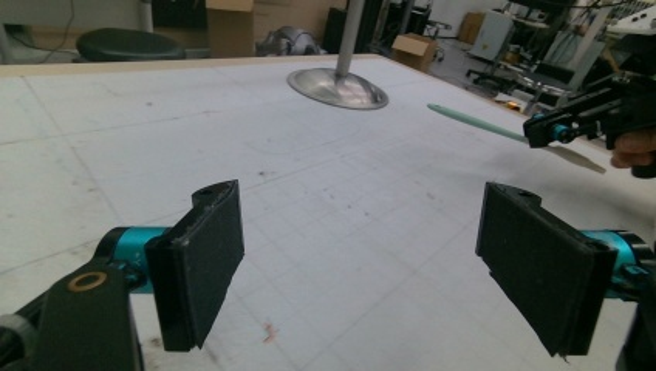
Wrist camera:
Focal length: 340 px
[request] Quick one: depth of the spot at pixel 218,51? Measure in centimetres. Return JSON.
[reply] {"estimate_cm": 211.8}
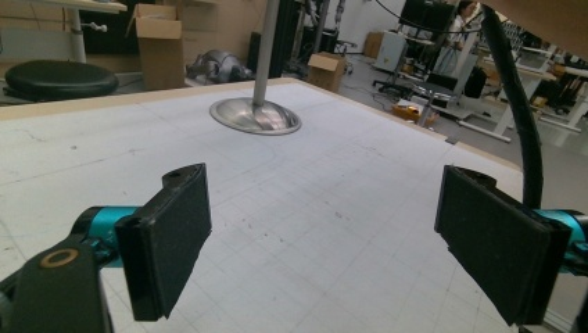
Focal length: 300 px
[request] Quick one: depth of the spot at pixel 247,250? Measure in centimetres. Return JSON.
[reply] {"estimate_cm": 23.7}
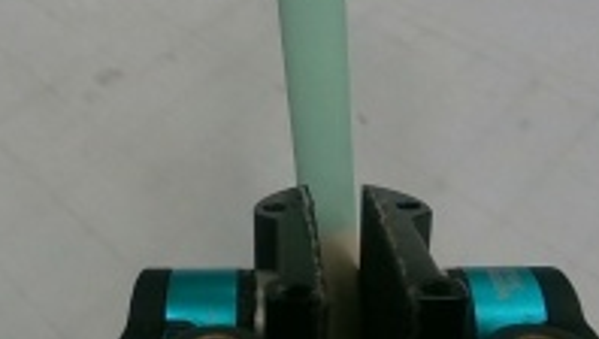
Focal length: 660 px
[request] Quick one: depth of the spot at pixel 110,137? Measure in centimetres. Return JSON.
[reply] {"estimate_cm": 19.3}
